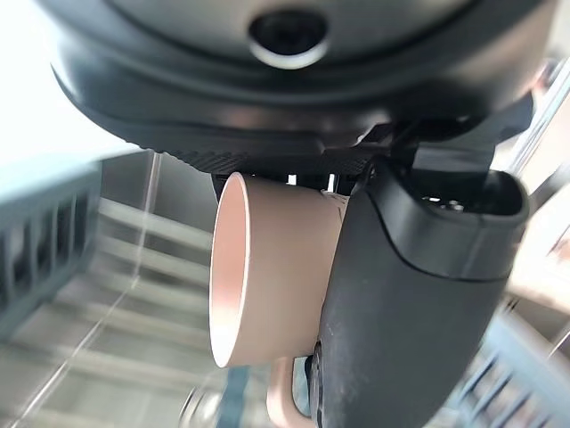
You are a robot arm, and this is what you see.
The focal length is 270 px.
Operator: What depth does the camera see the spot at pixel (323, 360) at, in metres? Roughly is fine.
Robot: 0.09 m.
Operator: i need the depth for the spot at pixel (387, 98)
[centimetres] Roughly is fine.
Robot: 5 cm.
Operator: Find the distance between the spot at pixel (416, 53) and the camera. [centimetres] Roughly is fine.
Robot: 4 cm.
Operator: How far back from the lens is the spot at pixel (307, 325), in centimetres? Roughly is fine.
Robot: 9 cm.
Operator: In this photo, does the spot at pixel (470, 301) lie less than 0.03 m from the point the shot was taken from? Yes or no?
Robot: No.
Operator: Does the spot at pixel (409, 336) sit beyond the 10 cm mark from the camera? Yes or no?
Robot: No.
